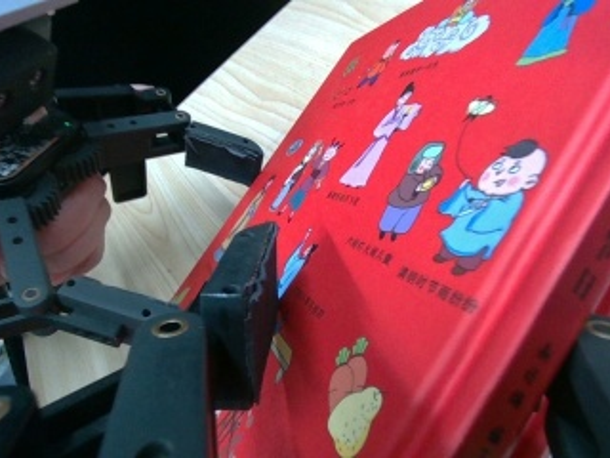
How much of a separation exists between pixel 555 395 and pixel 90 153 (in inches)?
7.84

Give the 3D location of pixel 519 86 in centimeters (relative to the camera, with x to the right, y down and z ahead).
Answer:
(4.0, -2.6, 7.4)

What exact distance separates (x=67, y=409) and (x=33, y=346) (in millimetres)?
282

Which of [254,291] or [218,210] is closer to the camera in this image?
[254,291]

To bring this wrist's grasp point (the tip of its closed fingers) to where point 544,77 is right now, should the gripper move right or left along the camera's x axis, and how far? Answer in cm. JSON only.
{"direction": "right", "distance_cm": 2.7}

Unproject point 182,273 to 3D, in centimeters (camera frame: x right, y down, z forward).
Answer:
(-7.6, 2.8, 26.1)

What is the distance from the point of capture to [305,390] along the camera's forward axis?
79 millimetres

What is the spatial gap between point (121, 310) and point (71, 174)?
0.083 m

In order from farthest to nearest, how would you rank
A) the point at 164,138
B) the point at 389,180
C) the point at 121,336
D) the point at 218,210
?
1. the point at 218,210
2. the point at 164,138
3. the point at 121,336
4. the point at 389,180

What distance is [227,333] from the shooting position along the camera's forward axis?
71mm

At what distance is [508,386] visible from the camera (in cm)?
5.3

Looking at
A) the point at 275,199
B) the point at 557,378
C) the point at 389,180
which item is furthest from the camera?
the point at 275,199

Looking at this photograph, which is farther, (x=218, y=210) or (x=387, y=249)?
(x=218, y=210)

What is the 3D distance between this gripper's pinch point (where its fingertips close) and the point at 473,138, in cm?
4.6

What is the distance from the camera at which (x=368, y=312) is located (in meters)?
0.073

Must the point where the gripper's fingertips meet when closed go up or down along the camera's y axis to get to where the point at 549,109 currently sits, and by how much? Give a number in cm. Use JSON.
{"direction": "up", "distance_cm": 2.6}

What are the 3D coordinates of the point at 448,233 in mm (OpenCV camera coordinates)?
(24, 1, 67)

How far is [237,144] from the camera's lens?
219 mm

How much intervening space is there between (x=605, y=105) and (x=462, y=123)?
1.11 inches

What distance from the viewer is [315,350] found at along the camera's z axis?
8.2 cm

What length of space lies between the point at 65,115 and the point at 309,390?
0.184 meters

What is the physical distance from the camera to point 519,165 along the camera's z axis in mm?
63

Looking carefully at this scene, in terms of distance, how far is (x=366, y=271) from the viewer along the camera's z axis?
0.081 metres

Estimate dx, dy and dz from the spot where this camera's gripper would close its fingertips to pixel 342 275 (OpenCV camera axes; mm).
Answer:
(-7, 3, -24)

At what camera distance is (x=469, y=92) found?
0.086 metres

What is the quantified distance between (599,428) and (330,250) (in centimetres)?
6.0

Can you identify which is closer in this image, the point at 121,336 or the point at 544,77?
the point at 544,77
